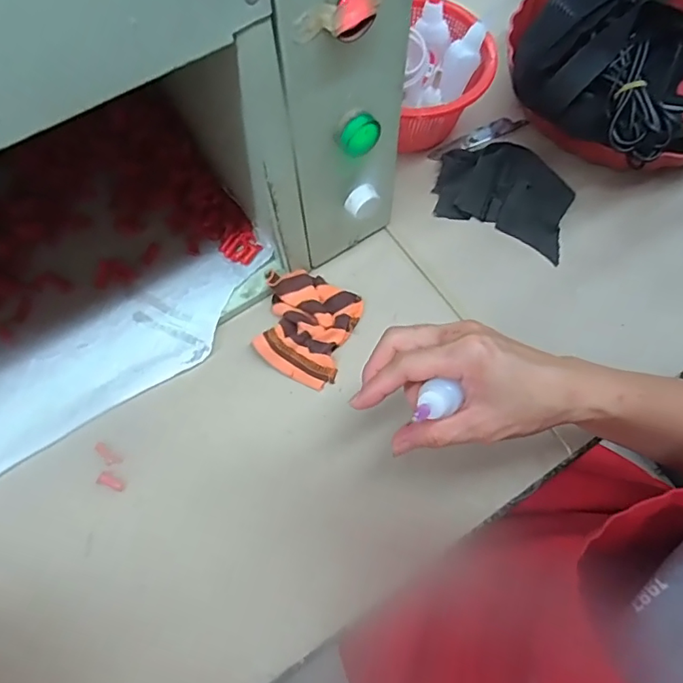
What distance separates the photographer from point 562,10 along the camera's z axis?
0.45 meters

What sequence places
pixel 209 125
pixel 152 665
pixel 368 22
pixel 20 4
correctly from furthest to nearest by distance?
pixel 209 125, pixel 152 665, pixel 368 22, pixel 20 4

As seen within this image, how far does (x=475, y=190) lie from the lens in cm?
47.1

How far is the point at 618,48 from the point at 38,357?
1.659 feet

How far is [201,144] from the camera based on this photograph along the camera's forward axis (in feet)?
1.50

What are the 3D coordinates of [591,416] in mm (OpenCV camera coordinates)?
(149, 45, 308)

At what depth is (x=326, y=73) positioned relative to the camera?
0.29 m

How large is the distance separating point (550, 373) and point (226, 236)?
0.928 ft

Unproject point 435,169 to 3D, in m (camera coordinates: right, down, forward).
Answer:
(0.090, -0.164, 0.494)

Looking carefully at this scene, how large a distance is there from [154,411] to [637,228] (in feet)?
1.48

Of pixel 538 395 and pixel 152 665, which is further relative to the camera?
pixel 152 665

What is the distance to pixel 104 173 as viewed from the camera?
1.536 ft

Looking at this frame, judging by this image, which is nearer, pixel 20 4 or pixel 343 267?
pixel 20 4

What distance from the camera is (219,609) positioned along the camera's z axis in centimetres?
35.4

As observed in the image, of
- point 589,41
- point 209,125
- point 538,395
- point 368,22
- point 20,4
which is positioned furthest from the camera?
point 209,125

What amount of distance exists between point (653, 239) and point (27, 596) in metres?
0.58

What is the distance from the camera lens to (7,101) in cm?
20.4

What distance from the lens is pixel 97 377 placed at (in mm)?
406

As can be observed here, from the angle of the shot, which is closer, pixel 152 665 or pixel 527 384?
pixel 527 384

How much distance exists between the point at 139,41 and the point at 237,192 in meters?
0.23

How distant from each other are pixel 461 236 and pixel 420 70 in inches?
5.68

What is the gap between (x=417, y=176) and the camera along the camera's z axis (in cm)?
49.1

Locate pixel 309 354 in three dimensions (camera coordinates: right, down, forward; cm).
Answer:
(-2.6, 1.1, 41.5)
